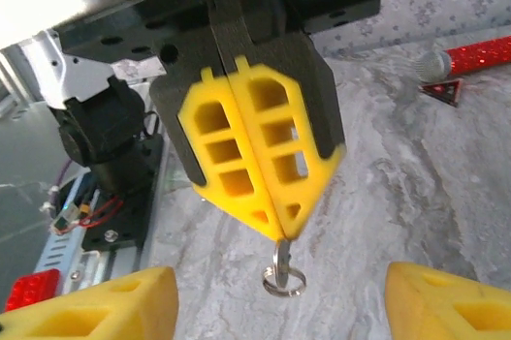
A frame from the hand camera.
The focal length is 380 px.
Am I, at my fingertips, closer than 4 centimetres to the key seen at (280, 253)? yes
